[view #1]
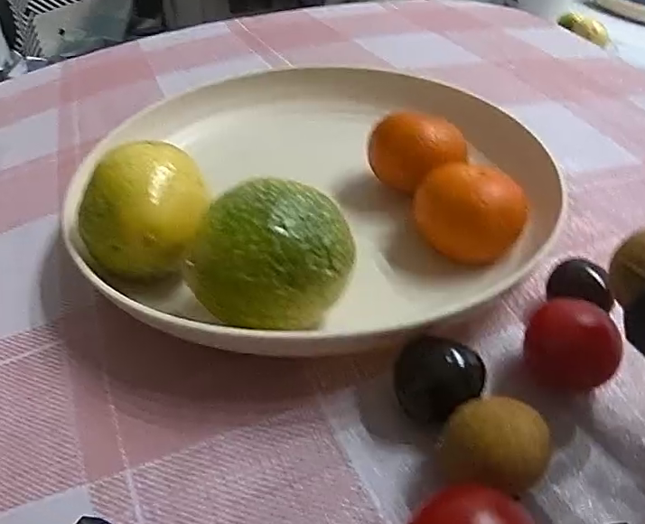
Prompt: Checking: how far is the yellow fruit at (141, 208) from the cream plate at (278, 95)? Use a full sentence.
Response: The actual distance between the yellow fruit at (141, 208) and the cream plate at (278, 95) is close to 166 mm.

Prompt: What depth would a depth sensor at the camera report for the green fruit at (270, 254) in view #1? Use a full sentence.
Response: The range from the camera to the green fruit at (270, 254) in view #1 is 168 mm.

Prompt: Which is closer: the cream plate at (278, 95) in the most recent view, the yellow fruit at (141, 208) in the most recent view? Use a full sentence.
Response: Looking at the cream plate at (278, 95) in the most recent view and the yellow fruit at (141, 208) in the most recent view, what sits nearer the lens is the yellow fruit.

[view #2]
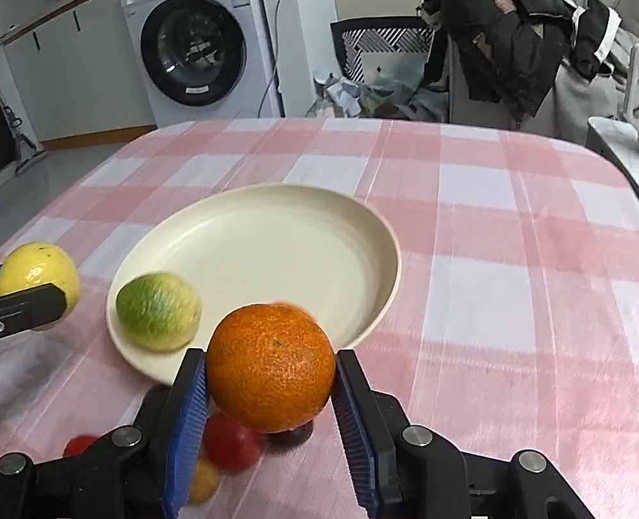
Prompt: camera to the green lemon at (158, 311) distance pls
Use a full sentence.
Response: Measured from the camera, the green lemon at (158, 311) is 213 mm away.

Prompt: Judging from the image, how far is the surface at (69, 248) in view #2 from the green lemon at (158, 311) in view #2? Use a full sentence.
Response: The direct distance between the surface at (69, 248) in view #2 and the green lemon at (158, 311) in view #2 works out to 223 mm.

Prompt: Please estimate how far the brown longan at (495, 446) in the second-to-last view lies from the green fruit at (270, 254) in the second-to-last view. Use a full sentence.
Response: Taking depth into account, the brown longan at (495, 446) in the second-to-last view and the green fruit at (270, 254) in the second-to-last view are 86 mm apart.

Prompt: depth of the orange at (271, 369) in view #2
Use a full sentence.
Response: From where the picture was taken, the orange at (271, 369) in view #2 is about 104 mm away.

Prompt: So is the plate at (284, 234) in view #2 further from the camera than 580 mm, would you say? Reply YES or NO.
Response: NO

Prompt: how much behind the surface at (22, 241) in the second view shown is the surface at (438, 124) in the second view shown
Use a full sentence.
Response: Relative to the camera, the surface at (438, 124) in the second view shown is deeper than the surface at (22, 241) in the second view shown by 106 mm.

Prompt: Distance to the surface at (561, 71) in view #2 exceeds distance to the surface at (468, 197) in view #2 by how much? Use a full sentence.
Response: The camera's distance to the surface at (561, 71) in view #2 is greater than its distance to the surface at (468, 197) in view #2 by 577 mm.

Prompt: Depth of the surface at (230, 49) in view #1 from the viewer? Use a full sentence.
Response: The camera's distance to the surface at (230, 49) in view #1 comes out to 463 mm.

